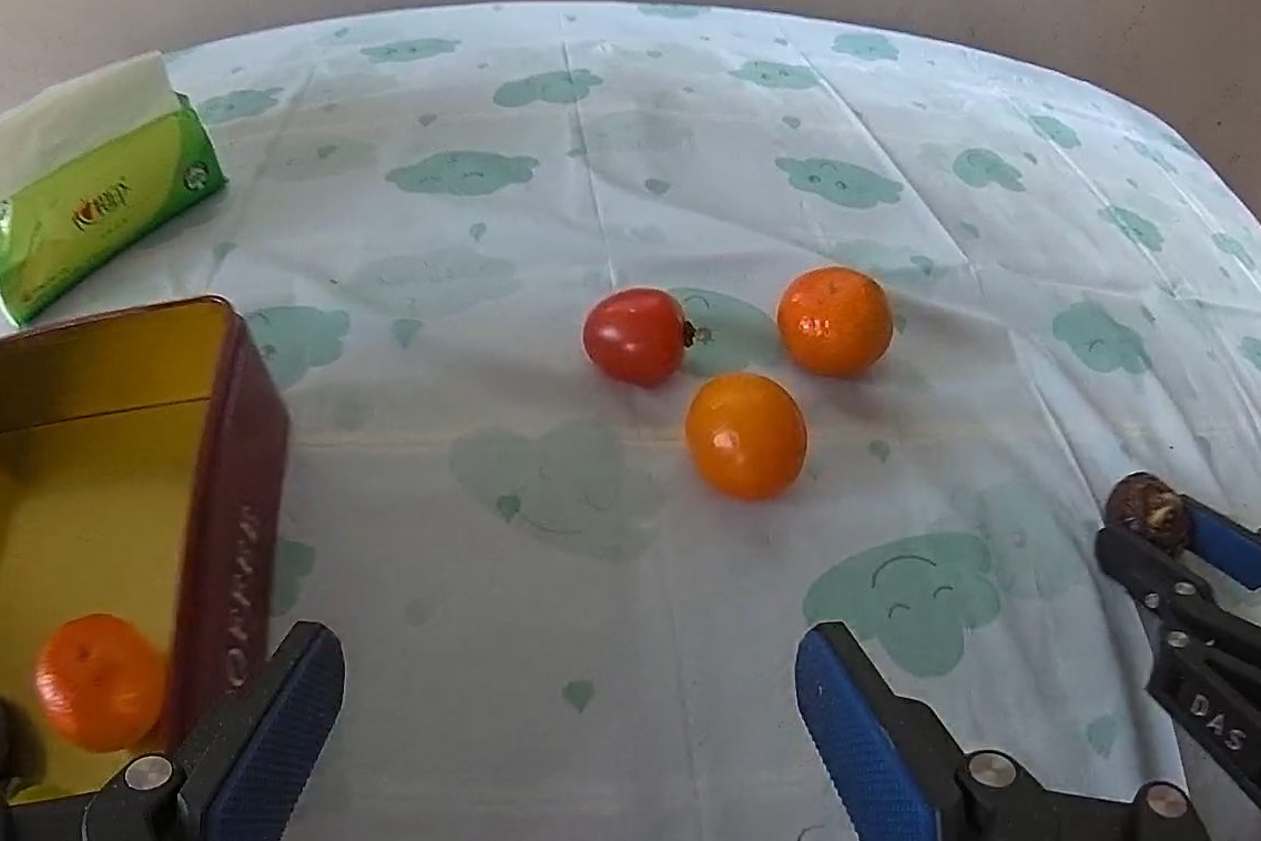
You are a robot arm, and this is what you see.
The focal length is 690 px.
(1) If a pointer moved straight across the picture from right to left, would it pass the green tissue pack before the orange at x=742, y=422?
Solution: no
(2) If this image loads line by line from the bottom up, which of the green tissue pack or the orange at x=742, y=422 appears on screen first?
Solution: the orange
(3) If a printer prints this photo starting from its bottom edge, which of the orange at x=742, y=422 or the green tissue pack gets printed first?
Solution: the orange
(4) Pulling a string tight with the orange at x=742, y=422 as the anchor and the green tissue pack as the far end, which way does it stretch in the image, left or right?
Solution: left
